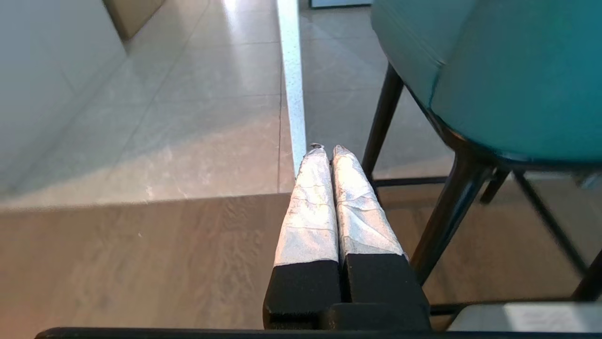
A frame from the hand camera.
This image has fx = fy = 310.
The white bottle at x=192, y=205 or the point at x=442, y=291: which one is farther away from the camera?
No white bottle visible
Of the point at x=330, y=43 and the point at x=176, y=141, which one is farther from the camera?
The point at x=330, y=43
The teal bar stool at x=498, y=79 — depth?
25.7cm
